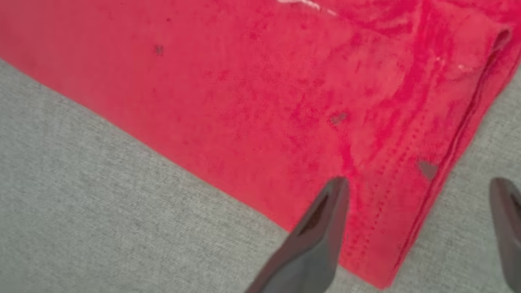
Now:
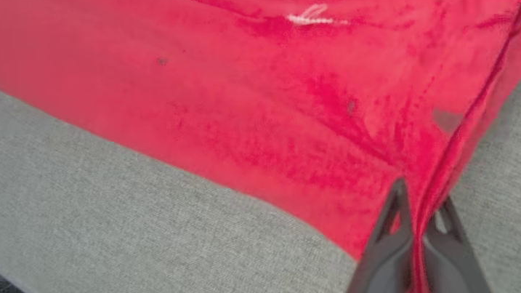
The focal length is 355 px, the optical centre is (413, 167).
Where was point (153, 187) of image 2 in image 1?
[92, 211]
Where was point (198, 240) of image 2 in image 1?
[148, 268]
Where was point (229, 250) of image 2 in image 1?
[182, 279]
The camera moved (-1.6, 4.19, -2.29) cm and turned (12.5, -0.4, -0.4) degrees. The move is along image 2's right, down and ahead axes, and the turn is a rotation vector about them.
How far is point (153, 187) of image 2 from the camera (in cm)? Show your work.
In image 1: (92, 211)
Lens distortion: too large to triangulate
Depth by eye ≈ 16.9 cm
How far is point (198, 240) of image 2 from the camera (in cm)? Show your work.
In image 1: (148, 268)
Lens distortion: too large to triangulate
Depth by eye ≈ 16.4 cm
